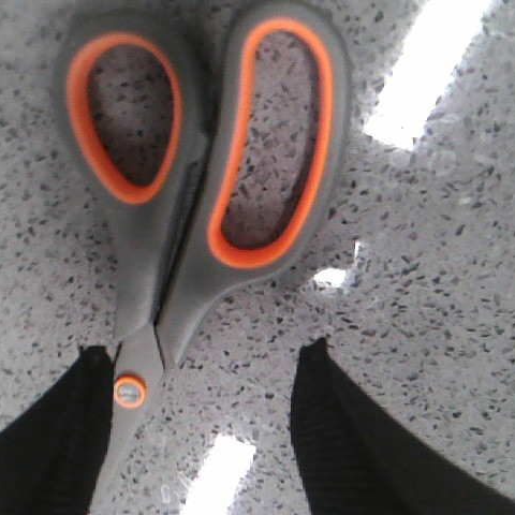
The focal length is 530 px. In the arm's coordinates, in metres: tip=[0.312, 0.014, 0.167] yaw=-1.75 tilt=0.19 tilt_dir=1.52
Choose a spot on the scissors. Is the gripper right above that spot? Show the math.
Scissors: pixel (178, 265)
Where the gripper would land: (228, 299)
Offset right in the image ≈ -0.015 m
Offset up in the image ≈ 0.009 m
Image right, in the arm's axes = (cos(yaw), sin(yaw)) = (cos(-1.75), sin(-1.75)) = (-0.178, -0.984)
Image up, in the arm's axes = (-sin(yaw), cos(yaw)) = (0.984, -0.178)
Move = offset right × image right + offset up × image up = -0.015 × (-0.178, -0.984) + 0.009 × (0.984, -0.178) = (0.012, 0.013) m
New position = tip + move = (0.312, 0.014) + (0.012, 0.013) = (0.324, 0.027) m
Length of the move = √(0.012² + 0.013²) = 0.018 m
Lined up (within 0.02 m)? 0.018 < 0.02, so yes
